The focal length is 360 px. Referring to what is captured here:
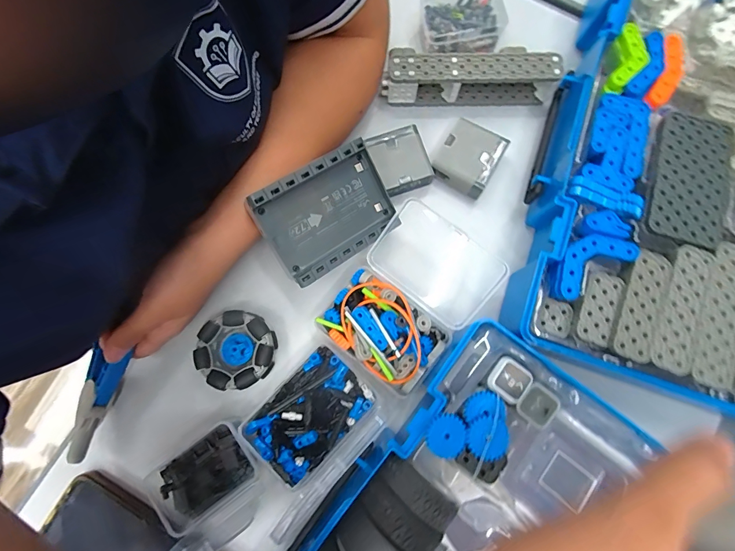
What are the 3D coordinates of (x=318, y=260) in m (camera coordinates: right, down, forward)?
(-0.038, -0.012, 0.281)

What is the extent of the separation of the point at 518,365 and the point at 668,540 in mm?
135

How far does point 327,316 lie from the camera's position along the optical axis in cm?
29.2

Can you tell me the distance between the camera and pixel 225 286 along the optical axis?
320mm

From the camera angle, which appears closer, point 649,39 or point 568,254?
point 568,254

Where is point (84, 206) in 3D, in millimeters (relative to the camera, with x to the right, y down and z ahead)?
(-133, -32, 171)

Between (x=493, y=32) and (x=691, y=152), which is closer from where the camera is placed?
(x=691, y=152)

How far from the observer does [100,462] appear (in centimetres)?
29.3

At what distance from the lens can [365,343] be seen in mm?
282

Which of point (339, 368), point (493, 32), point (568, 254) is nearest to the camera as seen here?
point (568, 254)

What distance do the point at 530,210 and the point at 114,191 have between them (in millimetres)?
306

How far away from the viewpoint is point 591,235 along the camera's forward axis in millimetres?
260

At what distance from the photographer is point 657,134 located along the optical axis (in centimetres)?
27.7

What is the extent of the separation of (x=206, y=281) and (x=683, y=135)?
373 mm

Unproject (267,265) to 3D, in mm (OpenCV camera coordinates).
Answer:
(-90, -9, 325)

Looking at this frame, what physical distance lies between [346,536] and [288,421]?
0.282 ft

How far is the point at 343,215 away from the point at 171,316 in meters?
0.149

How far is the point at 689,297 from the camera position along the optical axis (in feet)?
0.812

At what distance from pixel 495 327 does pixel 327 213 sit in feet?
0.493

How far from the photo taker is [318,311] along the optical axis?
318mm

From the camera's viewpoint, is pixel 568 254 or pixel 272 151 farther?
pixel 272 151

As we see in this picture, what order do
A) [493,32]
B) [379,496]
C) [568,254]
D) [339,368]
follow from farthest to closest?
1. [493,32]
2. [339,368]
3. [568,254]
4. [379,496]

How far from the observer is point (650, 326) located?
246mm
